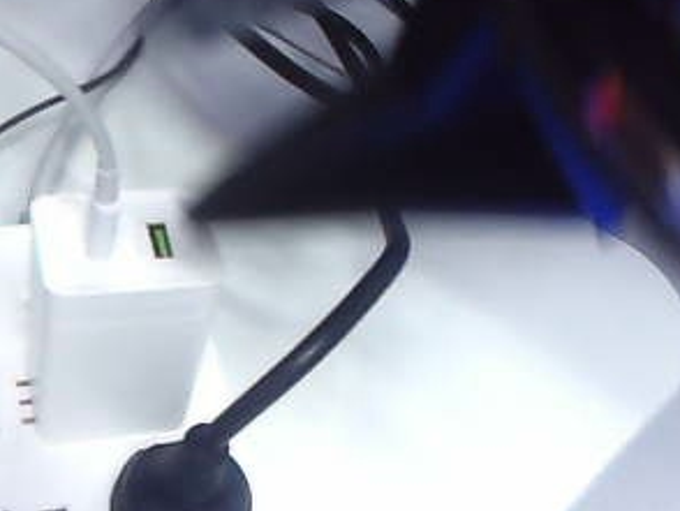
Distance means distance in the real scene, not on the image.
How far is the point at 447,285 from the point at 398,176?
186 mm

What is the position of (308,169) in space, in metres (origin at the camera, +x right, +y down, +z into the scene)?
(-0.007, -0.018, 0.222)

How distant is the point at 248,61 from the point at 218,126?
47mm

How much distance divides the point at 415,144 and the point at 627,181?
48mm

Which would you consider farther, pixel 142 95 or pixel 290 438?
pixel 142 95

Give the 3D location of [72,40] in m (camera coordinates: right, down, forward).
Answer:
(-0.116, -0.093, 0.450)

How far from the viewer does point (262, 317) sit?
368 mm

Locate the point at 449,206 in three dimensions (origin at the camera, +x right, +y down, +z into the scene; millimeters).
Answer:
(22, -10, 217)

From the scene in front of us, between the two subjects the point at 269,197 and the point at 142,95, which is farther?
the point at 142,95

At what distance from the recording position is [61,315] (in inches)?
9.70

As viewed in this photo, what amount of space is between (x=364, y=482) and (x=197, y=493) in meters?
0.083

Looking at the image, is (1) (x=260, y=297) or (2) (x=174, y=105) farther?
(2) (x=174, y=105)

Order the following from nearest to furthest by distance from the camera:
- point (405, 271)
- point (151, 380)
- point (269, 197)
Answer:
point (269, 197) → point (151, 380) → point (405, 271)

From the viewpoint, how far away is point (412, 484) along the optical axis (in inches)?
13.41

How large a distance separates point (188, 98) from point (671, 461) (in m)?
0.250

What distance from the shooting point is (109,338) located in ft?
0.843

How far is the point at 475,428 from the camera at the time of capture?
36.1 cm

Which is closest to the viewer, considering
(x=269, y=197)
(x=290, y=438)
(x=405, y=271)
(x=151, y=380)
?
(x=269, y=197)

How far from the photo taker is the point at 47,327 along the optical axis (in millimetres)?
251

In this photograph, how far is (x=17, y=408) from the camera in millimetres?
291

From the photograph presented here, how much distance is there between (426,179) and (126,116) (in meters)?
0.236

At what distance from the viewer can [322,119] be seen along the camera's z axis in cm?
21.7

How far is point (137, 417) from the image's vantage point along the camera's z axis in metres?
0.290
